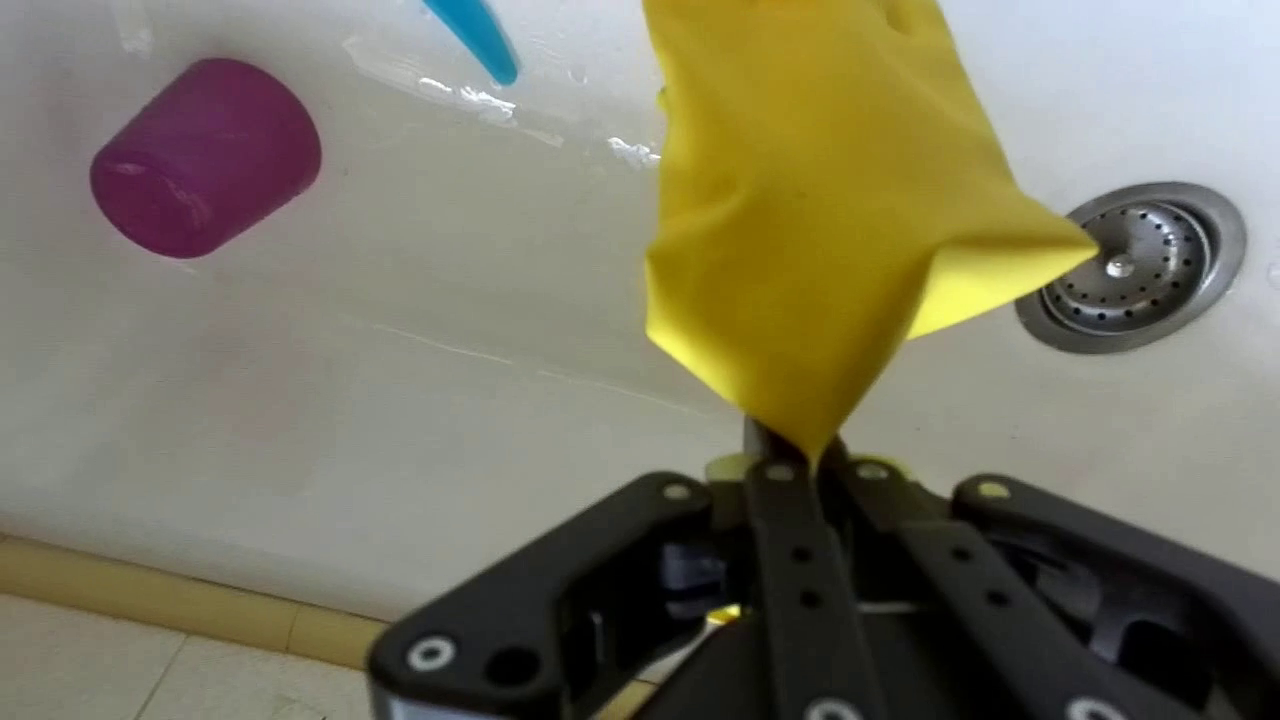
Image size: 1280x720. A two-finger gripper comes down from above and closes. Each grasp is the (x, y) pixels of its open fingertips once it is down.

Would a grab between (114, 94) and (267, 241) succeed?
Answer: Yes

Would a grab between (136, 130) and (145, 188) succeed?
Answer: No

